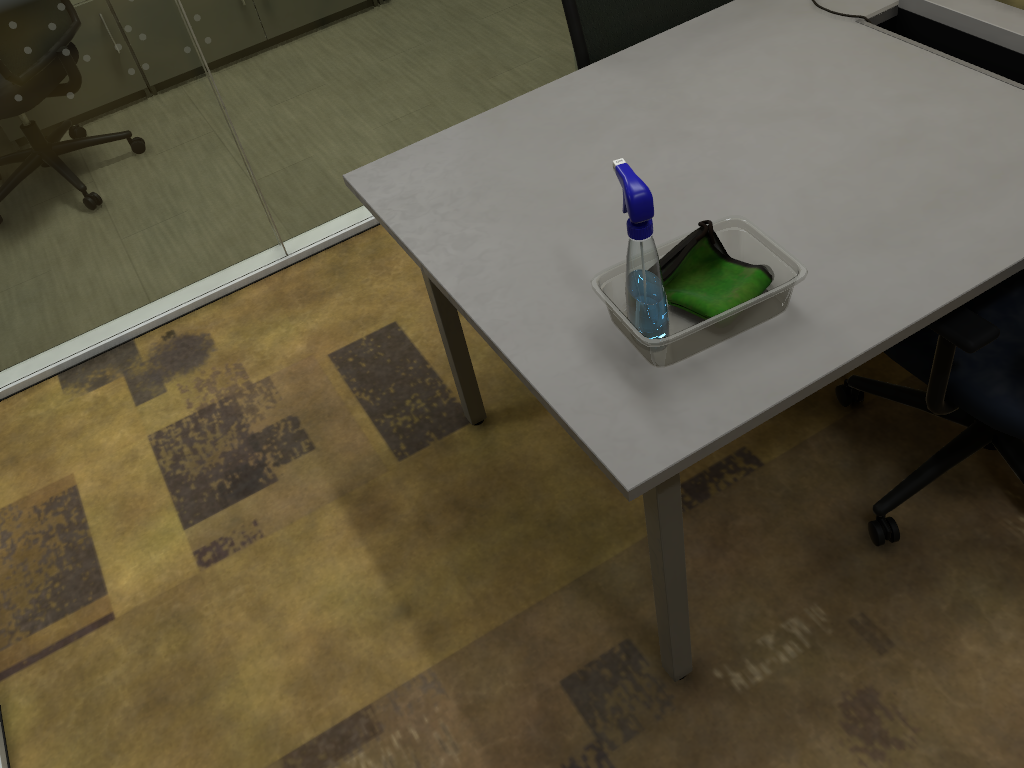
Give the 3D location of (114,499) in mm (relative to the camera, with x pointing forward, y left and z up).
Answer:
(2421, 1029, -299)

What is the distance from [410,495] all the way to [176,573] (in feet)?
1.903

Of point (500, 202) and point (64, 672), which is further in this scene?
point (64, 672)

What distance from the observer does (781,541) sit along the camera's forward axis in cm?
200.3

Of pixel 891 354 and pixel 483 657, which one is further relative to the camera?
pixel 483 657

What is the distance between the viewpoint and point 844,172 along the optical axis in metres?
1.630

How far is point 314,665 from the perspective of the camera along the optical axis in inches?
78.07

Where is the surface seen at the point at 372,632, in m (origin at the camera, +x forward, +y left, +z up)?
(2.015, 0.301, -0.535)

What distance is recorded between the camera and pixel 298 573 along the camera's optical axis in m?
2.158

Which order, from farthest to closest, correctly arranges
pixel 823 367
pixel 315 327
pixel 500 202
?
pixel 315 327 → pixel 500 202 → pixel 823 367

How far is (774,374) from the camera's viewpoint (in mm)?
1329

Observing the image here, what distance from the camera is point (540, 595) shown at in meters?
2.009

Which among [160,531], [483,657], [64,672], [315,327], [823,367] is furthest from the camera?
[315,327]

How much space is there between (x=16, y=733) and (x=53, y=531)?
0.548 m

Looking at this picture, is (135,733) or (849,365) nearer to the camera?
(849,365)

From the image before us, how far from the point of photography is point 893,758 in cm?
165.7

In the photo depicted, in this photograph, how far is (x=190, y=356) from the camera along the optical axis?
2.779 metres

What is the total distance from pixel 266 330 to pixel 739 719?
175.5cm

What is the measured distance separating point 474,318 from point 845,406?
1108 mm

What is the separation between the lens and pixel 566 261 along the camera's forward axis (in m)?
1.587

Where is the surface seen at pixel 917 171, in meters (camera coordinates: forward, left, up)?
(1.598, -0.693, 0.363)

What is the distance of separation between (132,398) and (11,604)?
67.3cm

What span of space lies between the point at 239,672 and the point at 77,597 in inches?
20.01
